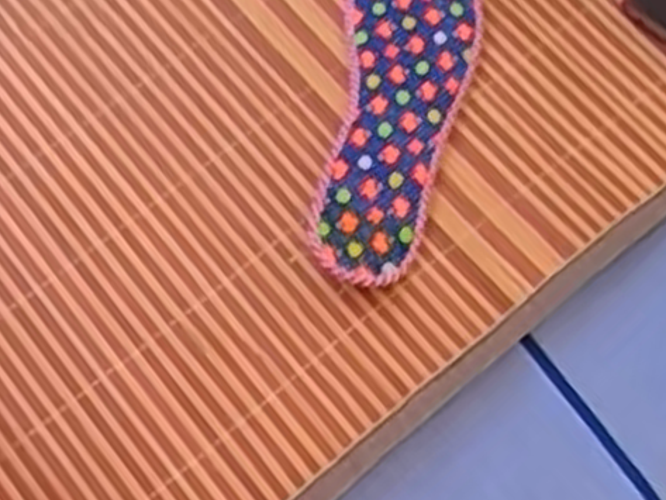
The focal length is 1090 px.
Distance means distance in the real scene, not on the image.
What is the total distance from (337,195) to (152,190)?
92 mm

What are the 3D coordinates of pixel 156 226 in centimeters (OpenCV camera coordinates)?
(-8.6, -1.2, 54.0)

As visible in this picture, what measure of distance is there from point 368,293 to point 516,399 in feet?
0.28

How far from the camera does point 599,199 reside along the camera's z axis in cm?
54.8

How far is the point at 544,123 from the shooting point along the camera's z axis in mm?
564

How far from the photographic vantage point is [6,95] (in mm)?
557

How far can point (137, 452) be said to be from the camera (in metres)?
0.50

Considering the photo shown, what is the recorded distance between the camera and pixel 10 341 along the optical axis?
51.9cm

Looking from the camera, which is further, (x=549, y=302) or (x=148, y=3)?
(x=148, y=3)

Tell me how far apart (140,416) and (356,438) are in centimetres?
10.0

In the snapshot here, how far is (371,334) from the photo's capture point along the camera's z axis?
51.4cm

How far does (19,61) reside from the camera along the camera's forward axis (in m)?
0.56

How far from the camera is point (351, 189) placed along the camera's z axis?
0.54m

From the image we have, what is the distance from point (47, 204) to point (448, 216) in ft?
0.65

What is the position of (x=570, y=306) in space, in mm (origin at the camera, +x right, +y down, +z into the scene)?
(115, 27, 527)

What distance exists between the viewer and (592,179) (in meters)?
0.55

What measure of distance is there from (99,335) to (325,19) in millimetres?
202

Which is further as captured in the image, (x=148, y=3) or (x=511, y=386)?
(x=148, y=3)

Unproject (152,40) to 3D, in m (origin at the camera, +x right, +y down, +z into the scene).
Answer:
(-0.094, -0.109, 0.569)

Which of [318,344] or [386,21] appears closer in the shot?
[318,344]

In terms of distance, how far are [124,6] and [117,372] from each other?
0.20m
